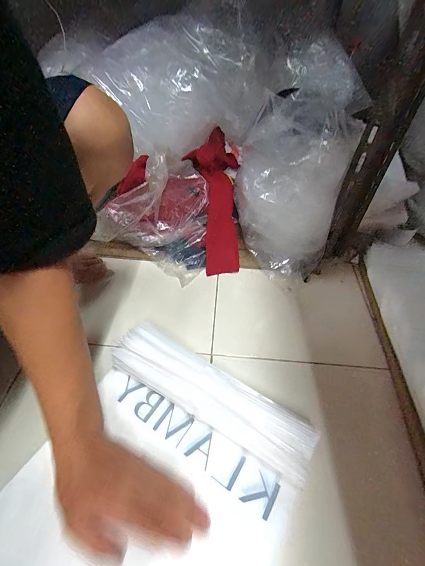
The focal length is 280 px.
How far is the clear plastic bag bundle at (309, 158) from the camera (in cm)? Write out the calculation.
Edges: (331, 37), (261, 268)
Physical size ≈ 45.8 cm
Size in the image = √((331 − 261)² + (268 − 37)²) = 241 px
Distance = focal length × physical size / size in the image = 280 × 45.8 / 241 = 53.2 cm
